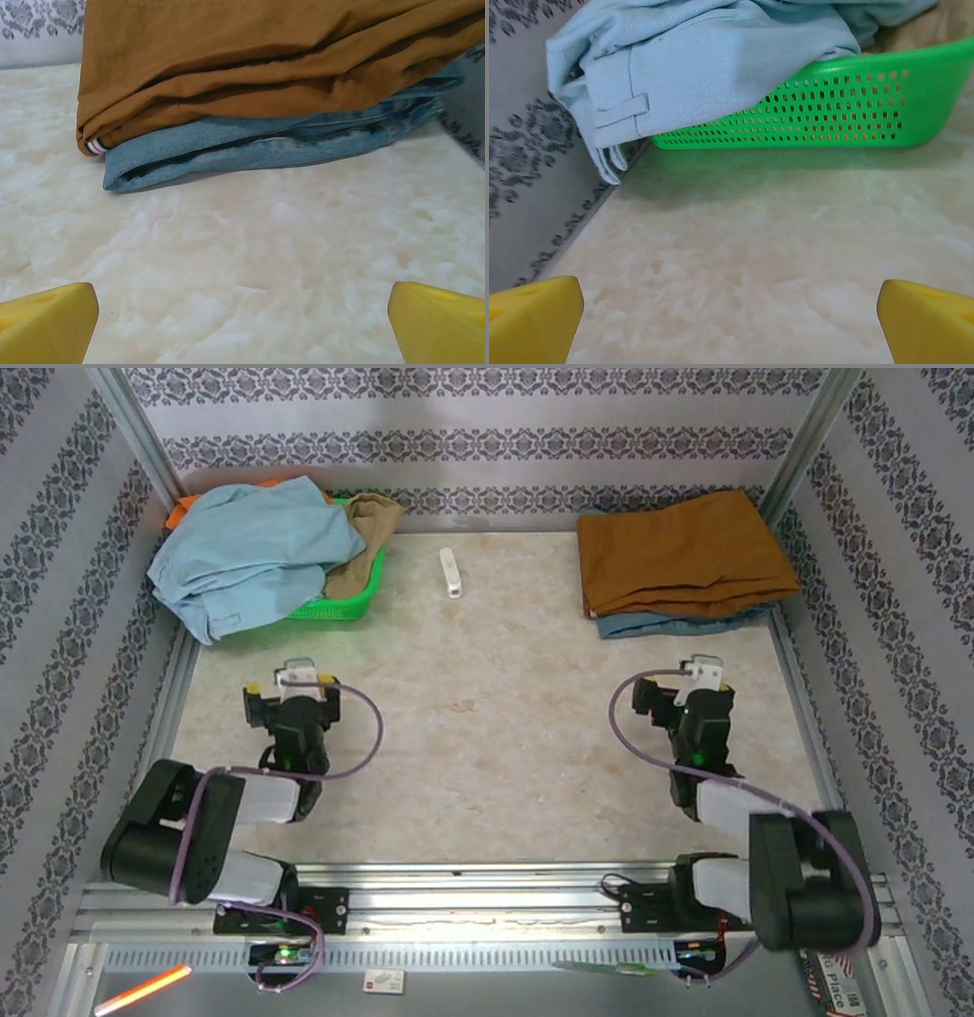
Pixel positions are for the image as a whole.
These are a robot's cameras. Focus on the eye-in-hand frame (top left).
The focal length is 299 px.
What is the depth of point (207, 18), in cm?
34.7
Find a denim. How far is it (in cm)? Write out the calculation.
Position in the image: (273, 144)
Opposite edges: (104, 177), (438, 101)
Apparent size = √((438 - 104)² + (177 - 101)²) = 343 px
True size ≈ 32.3 cm
Distance = focal length × true size / apparent size = 299 × 32.3 / 343 = 28.2 cm
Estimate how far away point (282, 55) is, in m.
0.250
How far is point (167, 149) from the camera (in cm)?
24.4
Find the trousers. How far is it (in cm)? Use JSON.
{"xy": [258, 61], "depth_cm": 25.2}
